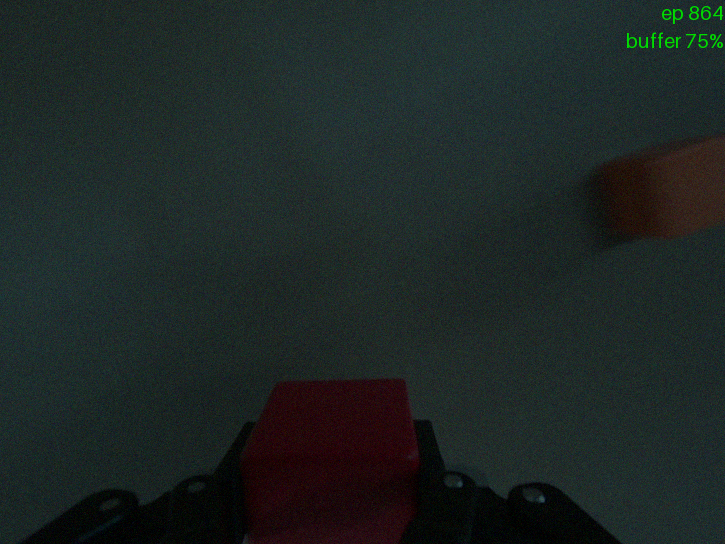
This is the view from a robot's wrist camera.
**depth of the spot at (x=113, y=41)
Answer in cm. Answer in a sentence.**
It's roughly 24 centimetres from the lens.

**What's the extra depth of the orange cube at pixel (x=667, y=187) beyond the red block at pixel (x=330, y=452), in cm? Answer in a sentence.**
It's 13 centimetres deeper.

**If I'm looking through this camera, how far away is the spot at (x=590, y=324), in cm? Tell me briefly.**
Maybe 31 centimetres.

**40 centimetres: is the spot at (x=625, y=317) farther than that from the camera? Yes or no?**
no

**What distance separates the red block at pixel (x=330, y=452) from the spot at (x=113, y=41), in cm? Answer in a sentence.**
It comes to 25 centimetres.

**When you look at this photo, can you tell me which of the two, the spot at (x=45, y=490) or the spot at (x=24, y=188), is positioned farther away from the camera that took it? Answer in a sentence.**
The spot at (x=45, y=490) is more distant.

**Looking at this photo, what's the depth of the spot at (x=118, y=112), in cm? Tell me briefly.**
Around 25 centimetres.

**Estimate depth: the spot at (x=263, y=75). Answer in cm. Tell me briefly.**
Somewhere near 25 centimetres.

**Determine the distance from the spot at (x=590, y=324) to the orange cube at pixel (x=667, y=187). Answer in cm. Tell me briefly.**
Straight line: 11 centimetres.

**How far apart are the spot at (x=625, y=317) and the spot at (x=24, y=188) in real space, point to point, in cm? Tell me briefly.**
Roughly 39 centimetres.

